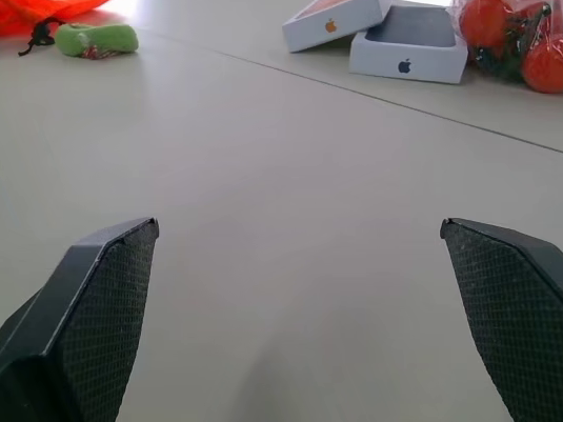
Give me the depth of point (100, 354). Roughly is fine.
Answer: About 7 cm.
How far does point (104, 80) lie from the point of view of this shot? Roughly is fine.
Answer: It's about 34 cm away.
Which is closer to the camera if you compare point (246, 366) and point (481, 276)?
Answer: Pretty sure it's point (481, 276).
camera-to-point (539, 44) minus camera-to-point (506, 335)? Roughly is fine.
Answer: The gap is 25 cm.
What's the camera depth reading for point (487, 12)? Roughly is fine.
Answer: Roughly 34 cm from the viewpoint.
